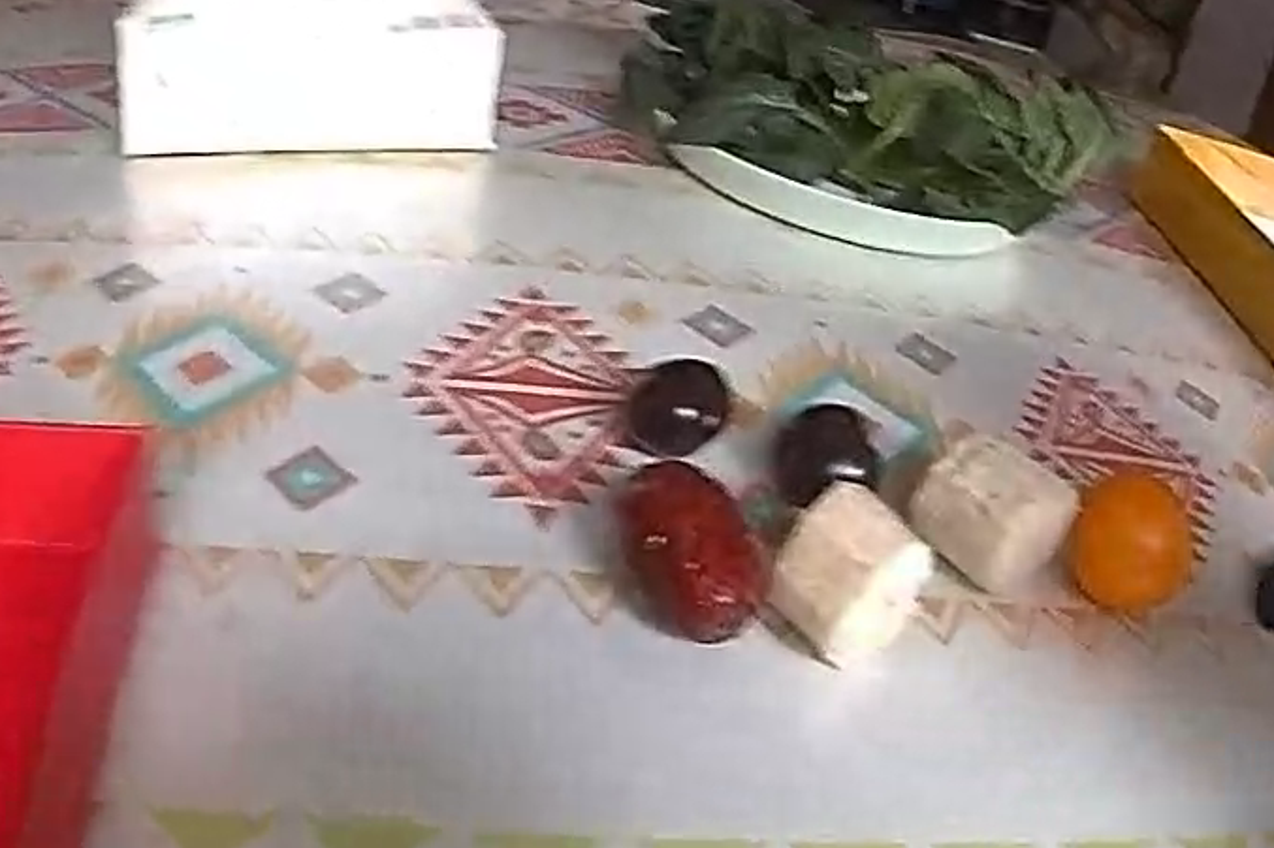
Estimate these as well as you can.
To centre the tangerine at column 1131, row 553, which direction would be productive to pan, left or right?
Right.
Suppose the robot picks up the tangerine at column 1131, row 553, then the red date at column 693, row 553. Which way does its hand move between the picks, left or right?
Left.
